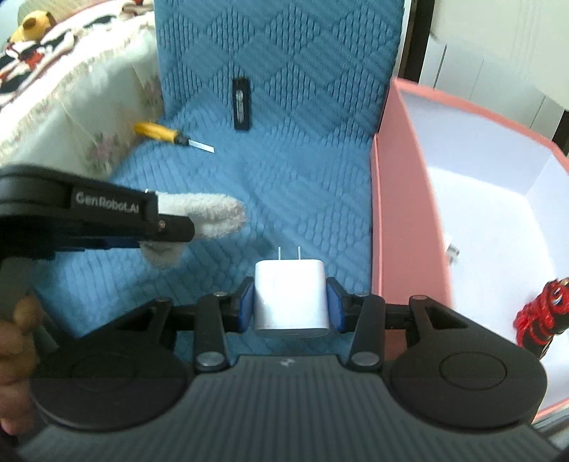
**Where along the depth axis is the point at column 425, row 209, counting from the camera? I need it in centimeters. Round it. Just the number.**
14

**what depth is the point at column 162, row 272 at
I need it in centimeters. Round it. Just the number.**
22

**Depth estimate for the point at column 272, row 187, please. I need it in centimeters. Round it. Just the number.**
30

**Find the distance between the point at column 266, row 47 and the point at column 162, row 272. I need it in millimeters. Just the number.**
311

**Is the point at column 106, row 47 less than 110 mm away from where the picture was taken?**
no

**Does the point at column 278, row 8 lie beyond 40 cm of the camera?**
no

